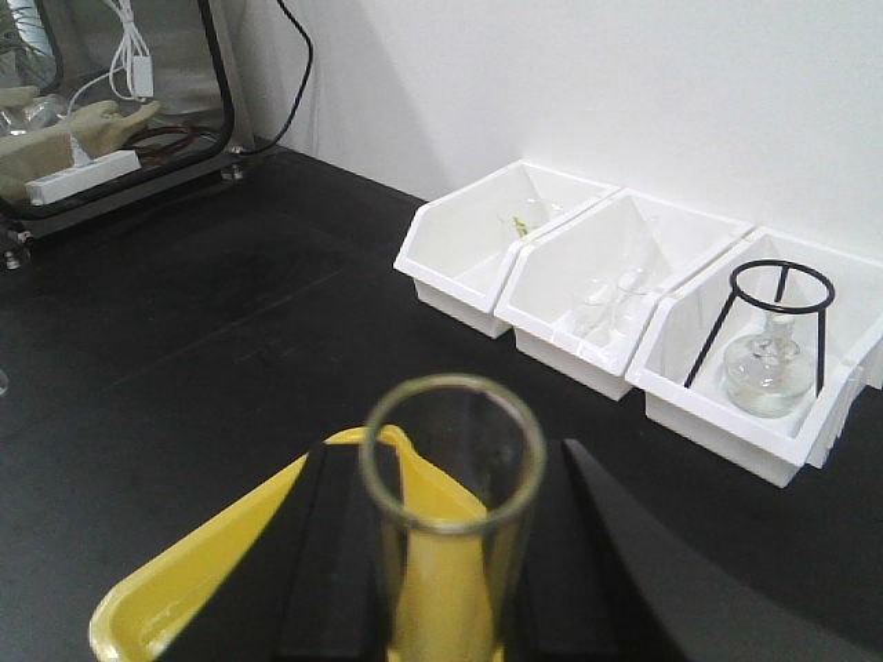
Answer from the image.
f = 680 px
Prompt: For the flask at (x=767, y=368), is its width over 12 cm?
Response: No

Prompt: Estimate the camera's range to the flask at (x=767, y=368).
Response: 62.0 cm.

